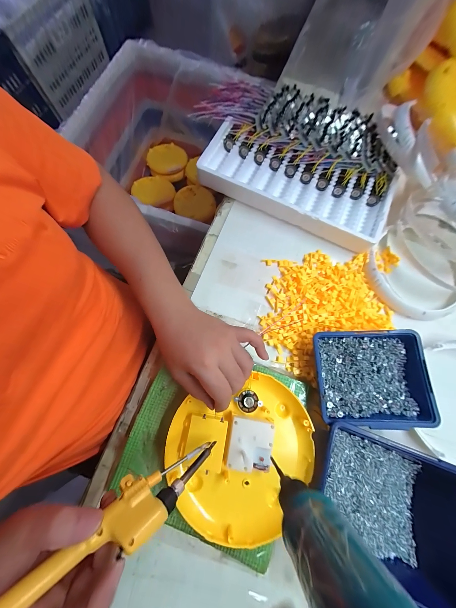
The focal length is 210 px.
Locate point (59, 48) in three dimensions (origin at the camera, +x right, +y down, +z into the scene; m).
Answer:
(-0.934, -1.415, 1.185)

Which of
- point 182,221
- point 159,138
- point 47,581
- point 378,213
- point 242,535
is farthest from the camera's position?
point 159,138

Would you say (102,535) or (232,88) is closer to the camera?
(102,535)

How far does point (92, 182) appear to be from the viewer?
26.8 cm

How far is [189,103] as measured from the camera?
79.6cm

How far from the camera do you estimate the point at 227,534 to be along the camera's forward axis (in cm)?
24.5

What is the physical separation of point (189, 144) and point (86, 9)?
1.185 metres

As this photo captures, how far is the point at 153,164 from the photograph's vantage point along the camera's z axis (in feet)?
3.640

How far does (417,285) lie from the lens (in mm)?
382

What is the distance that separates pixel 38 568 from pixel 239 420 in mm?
194

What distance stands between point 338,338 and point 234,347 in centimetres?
15.9

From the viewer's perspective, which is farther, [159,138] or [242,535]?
[159,138]

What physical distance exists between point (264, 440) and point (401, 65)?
2.328 feet

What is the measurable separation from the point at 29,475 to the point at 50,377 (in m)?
0.109

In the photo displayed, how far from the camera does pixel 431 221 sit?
420 millimetres

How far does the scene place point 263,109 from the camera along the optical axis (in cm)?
40.8

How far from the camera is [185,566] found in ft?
0.873

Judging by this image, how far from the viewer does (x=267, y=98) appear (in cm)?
42.3

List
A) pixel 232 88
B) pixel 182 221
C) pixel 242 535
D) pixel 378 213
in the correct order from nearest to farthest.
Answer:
pixel 242 535 < pixel 378 213 < pixel 232 88 < pixel 182 221

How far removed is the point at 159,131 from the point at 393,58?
906mm

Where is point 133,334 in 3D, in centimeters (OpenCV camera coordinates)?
(-14.6, 4.7, 33.2)

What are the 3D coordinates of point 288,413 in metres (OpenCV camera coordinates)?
(0.083, 0.151, 0.295)
